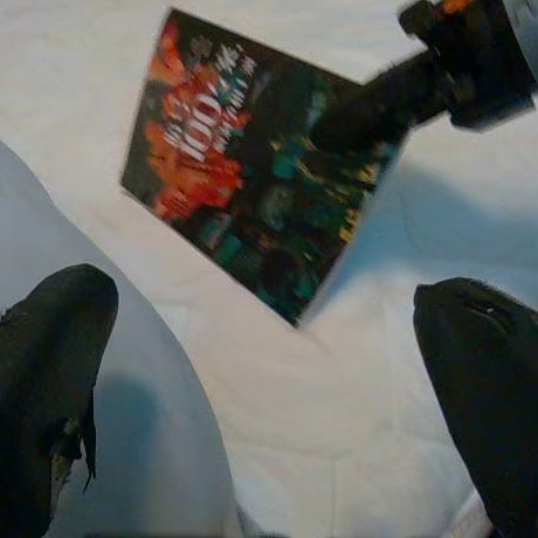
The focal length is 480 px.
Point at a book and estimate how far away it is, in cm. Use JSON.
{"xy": [226, 166], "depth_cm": 33.3}
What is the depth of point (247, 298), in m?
0.317
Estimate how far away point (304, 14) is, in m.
0.555
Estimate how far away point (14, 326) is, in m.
0.074
